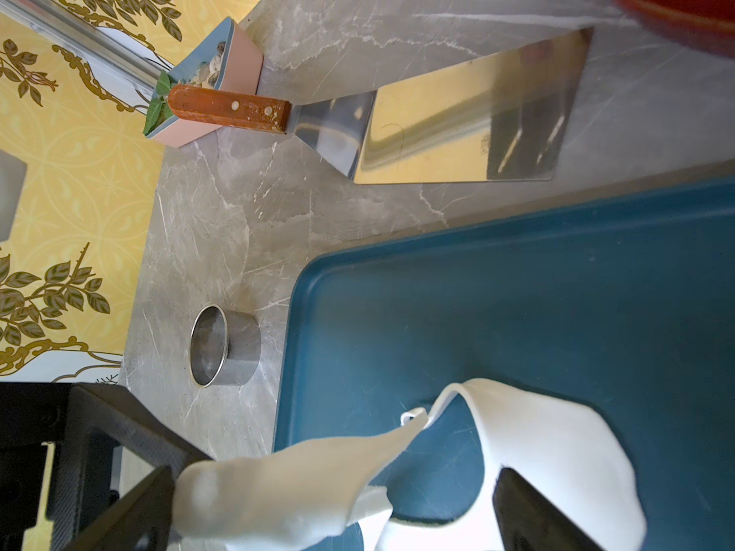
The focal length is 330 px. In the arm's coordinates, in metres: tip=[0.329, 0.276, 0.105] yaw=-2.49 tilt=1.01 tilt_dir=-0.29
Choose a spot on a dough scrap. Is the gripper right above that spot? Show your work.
Dough scrap: pixel (562, 458)
Spot straight below the gripper: (370, 475)
Error right in the image ~ 0.042 m
Error up in the image ~ 0.002 m
Image right, in the arm's axes = (cos(yaw), sin(yaw)) = (cos(-2.49), sin(-2.49)) = (-0.795, -0.606)
Image up, in the arm's axes = (-sin(yaw), cos(yaw)) = (0.606, -0.795)
Move = error right * image right + error up * image up = 0.042 * (-0.795, -0.606) + 0.002 * (0.606, -0.795) = (-0.032, -0.027) m
New position = tip + move = (0.329, 0.276) + (-0.032, -0.027) = (0.297, 0.249) m
Distance to move = sqrt((-0.032)**2 + (-0.027)**2) = 0.042 m
Lined up (within 0.02 m)? 0.042 >= 0.02, so no
